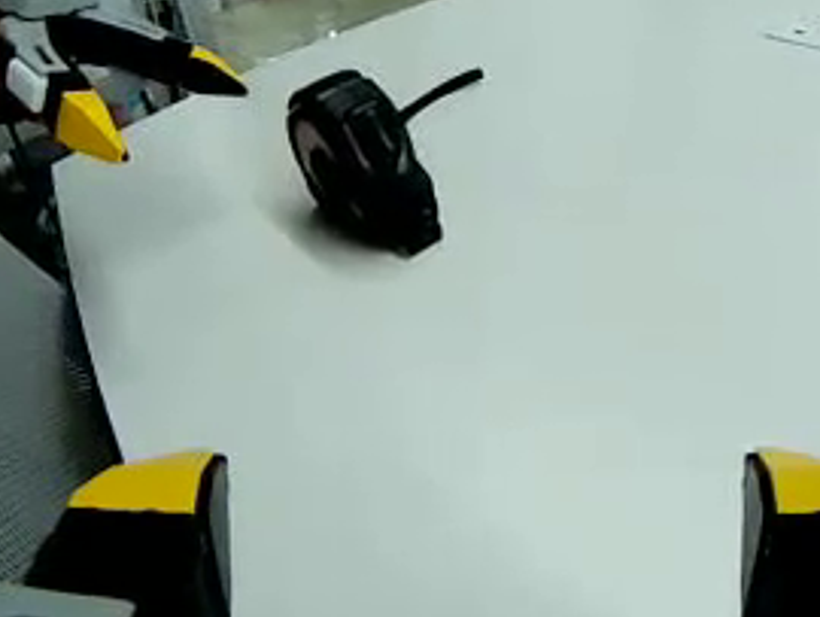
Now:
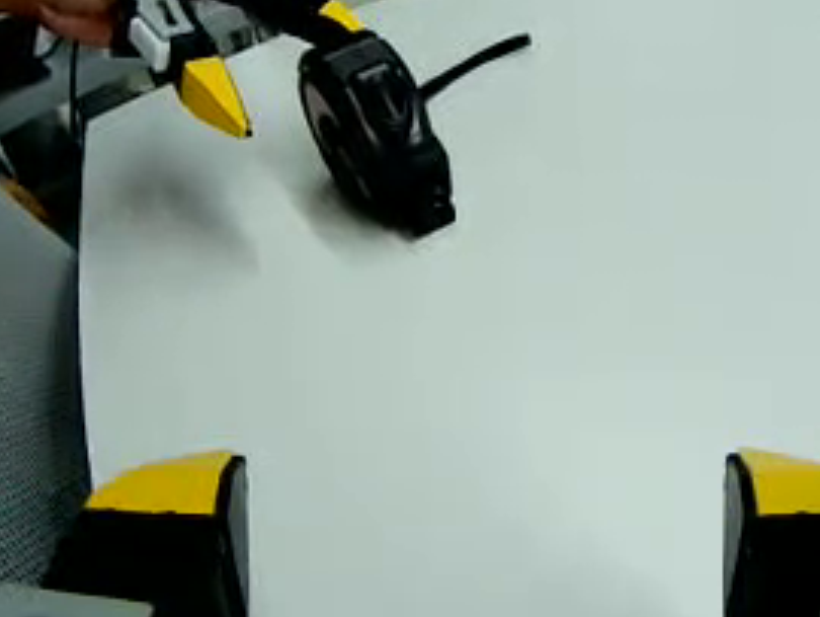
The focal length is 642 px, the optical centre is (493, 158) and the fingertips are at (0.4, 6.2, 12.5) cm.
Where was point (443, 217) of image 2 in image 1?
[433, 236]
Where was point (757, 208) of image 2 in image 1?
[709, 212]
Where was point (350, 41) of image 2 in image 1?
[338, 80]
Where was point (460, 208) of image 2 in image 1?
[444, 228]
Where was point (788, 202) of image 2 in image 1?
[735, 206]
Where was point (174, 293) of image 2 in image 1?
[185, 317]
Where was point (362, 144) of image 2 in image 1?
[357, 173]
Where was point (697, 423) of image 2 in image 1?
[678, 429]
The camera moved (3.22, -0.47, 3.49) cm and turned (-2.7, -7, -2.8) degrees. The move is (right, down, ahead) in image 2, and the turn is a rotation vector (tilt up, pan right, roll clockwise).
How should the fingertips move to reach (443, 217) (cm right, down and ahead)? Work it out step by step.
Match in image 1: (433, 236)
Lens distortion: small
Corrected for the turn = (433, 236) rotated by (2.7, 7, 2.8) degrees = (509, 204)
Disparity in x = 509 - 443 = 66 px
Pixels from centre = 509 - 493 = 16 px
Depth = (focal length * move right - pixels from centre * move ahead) / disparity = (642 * 3.22 - 16 * 3.49) / 66 = (2067.24 - 55.84) / 66 = 2011.4 / 66 = 30.5 cm
Right of the camera = (x - centre x) * depth / focal length = (443 - 493) * 30.5 / 642 = -2.4 cm
Down from the camera = (y - centre y) * depth / focal length = (217 - 158) * 30.5 / 642 = 2.8 cm
Offset = (right, down, depth) - fingertips = (-2.4, 2.8, 30.5) - (0.4, 6.2, 12.5) = (-2.8, -3.4, 18.0) cm
Between the fingers? no
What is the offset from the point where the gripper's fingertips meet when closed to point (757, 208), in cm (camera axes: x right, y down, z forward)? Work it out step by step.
Match in image 1: (709, 212)
Lens distortion: too large to triangulate
Depth by eye: about 27.6 cm
Right of the camera: about 12.1 cm
Down from the camera: about 2.3 cm
Offset = (right, down, depth) - fingertips = (12.1, 2.3, 27.6) - (0.4, 6.2, 12.5) = (11.7, -3.9, 15.1) cm
Between the fingers? no
